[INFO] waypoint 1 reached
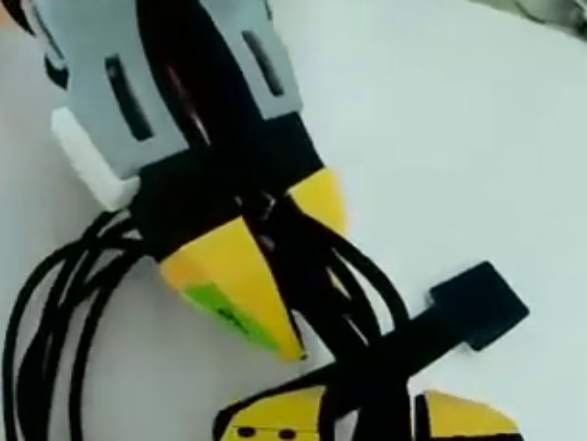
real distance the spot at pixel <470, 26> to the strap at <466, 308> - 344 millimeters
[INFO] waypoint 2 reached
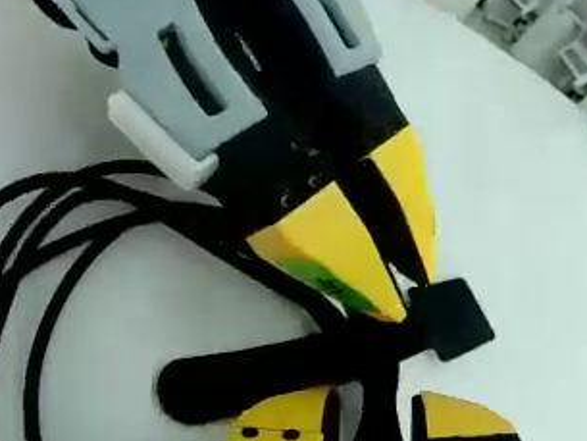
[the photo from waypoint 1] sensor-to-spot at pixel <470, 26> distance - 369 millimeters
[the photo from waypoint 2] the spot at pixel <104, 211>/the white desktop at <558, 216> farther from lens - the white desktop at <558, 216>
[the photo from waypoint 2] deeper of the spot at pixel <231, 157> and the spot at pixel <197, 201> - the spot at pixel <197, 201>
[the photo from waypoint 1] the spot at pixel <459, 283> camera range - 166 millimeters
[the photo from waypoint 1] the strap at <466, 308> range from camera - 158 millimeters
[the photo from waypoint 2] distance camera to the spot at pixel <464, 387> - 143 millimeters
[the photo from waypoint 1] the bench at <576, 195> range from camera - 221 millimeters
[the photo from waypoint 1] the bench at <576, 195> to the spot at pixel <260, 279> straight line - 225 millimeters
